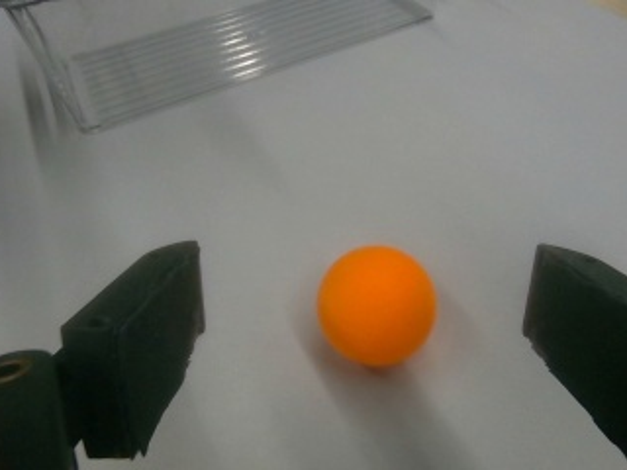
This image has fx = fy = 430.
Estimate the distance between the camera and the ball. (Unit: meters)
about 0.130m
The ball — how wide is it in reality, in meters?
about 0.038m
